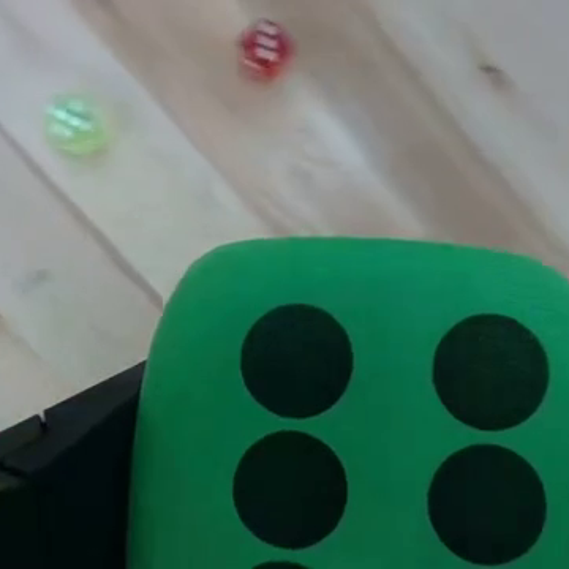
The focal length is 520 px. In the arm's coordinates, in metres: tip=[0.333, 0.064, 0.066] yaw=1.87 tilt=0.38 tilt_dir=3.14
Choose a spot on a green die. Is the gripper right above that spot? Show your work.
Green die: at (383, 425)
Going straight down, the gripper lands at: (364, 374)
Error right in the image ≈ -0.005 m (measured in the arm's xy plane; from this camera angle, the point appears right of the landing spot)
Error up in the image ≈ 0.000 m
Image right, in the arm's axes = (cos(yaw), sin(yaw)) = (cos(1.87), sin(1.87)) = (-0.295, 0.956)
Image up, in the arm's axes = (-sin(yaw), cos(yaw)) = (-0.956, -0.295)
Move = error right × image right + error up × image up = -0.005 × (-0.295, 0.956) + 0.000 × (-0.956, -0.295) = (0.001, -0.005) m
New position = tip + move = (0.333, 0.064) + (0.001, -0.005) = (0.334, 0.059) m
Length of the move = √(0.001² + (-0.005)²) = 0.005 m
Lined up (within 0.02 m)? 0.005 < 0.02, so yes
